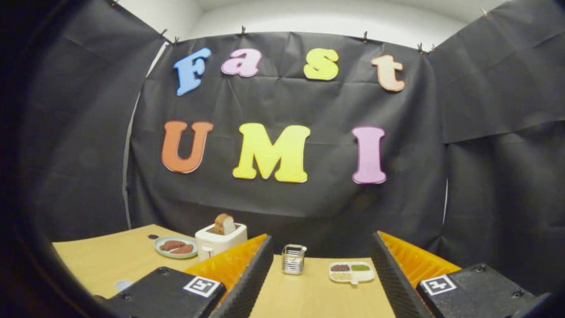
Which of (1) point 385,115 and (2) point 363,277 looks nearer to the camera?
(2) point 363,277

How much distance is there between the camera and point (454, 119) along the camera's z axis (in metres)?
0.733

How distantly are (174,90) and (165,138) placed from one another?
38.8cm

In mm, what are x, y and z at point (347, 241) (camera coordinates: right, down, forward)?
(275, 431, 819)

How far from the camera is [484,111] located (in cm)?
52.9

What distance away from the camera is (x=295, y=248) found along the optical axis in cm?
71.4

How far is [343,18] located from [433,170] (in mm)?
1345

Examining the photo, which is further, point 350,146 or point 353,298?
point 350,146

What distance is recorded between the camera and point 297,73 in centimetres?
103.5

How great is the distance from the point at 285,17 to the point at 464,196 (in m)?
1.734

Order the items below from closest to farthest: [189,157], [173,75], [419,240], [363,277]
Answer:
[363,277], [419,240], [189,157], [173,75]

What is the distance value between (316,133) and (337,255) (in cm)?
66.5

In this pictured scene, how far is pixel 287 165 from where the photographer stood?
36.47 inches

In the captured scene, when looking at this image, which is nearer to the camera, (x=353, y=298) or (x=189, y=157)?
(x=353, y=298)

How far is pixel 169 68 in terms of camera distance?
3.900 ft

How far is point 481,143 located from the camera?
1.820 ft

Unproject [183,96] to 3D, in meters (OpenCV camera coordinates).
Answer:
(-0.634, -0.431, 1.121)

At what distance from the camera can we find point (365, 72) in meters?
0.969

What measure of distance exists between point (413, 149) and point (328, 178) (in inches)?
17.98

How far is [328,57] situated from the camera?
1.023 meters

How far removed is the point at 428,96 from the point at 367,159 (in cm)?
57.3

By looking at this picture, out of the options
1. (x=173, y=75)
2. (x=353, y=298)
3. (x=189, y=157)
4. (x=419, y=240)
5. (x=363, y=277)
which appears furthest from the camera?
(x=173, y=75)

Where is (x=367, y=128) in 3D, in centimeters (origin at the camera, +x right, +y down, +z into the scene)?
(39.2, -16.6, 89.3)
